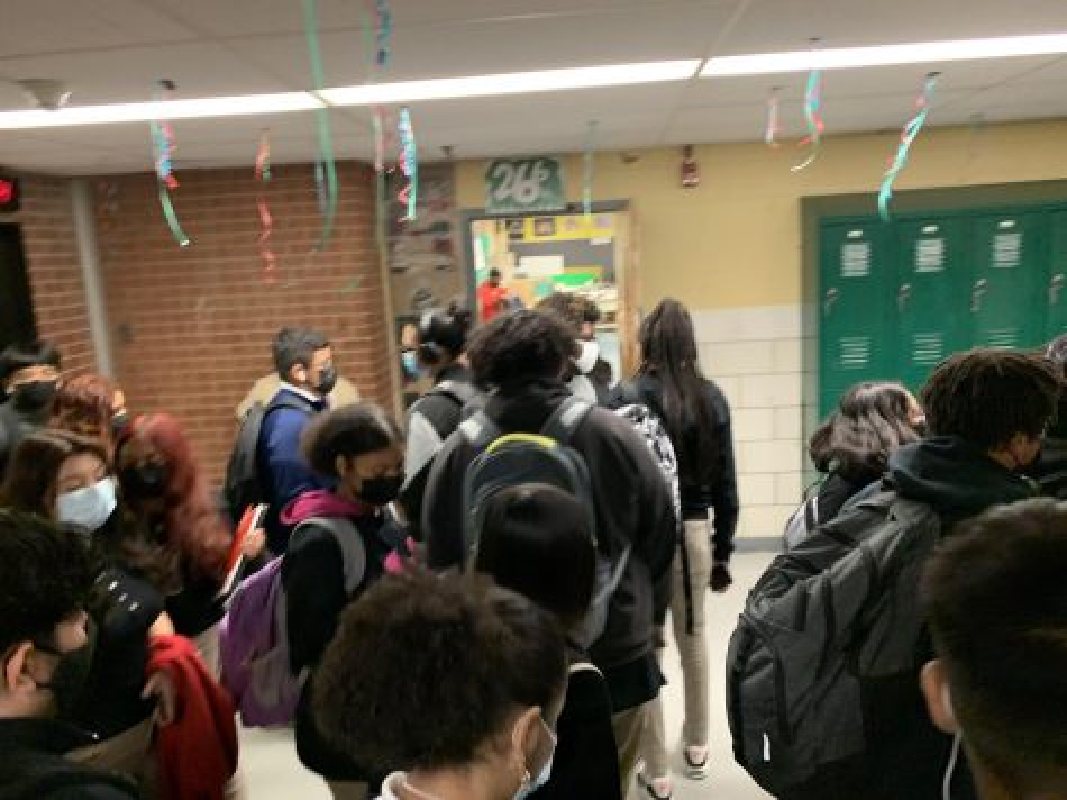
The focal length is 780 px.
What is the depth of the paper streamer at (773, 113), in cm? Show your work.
Endpoints: (776, 87), (770, 146)
True size: about 24.3 cm
Size in pixels = sqrt((776 - 770)^2 + (146 - 87)^2) = 59 px
Distance from the camera = focal length * true size / size in pixels = 780 * 24.3 / 59 = 321.3 cm
